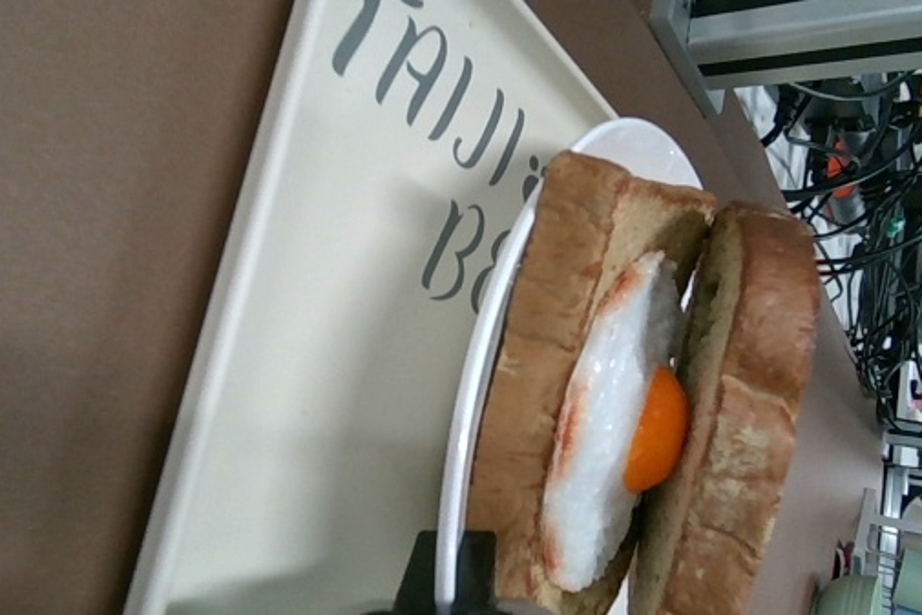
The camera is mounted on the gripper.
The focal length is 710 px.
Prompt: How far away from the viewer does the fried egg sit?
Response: 6.6 inches.

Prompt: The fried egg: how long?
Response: 3.4 inches.

